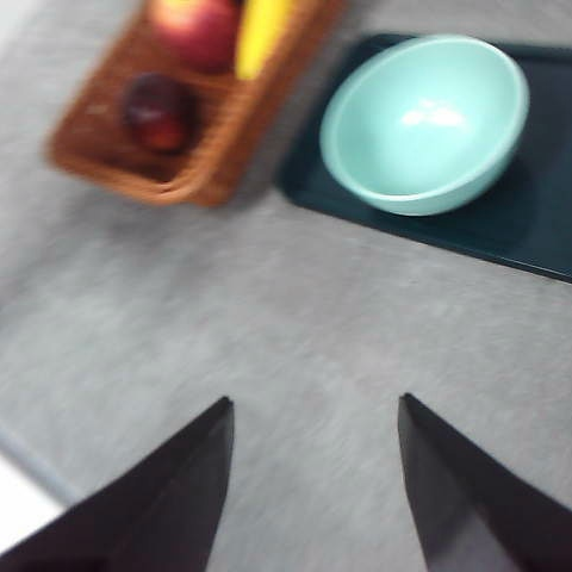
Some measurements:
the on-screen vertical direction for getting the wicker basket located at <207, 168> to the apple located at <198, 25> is up
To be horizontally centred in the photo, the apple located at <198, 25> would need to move right.
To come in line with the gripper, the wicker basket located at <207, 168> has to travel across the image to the right.
